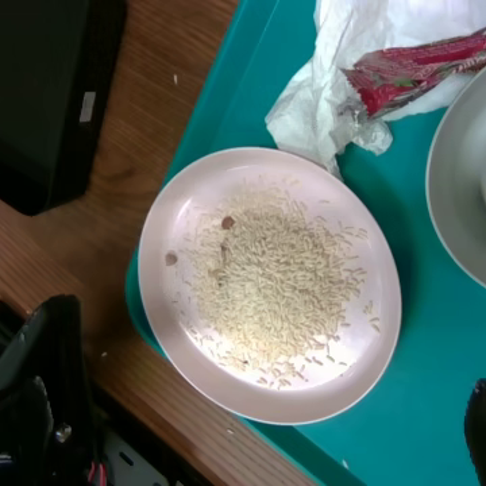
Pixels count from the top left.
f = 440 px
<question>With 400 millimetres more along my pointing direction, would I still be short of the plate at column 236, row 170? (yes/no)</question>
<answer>no</answer>
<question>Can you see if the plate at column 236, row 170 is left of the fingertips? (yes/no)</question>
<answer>yes</answer>
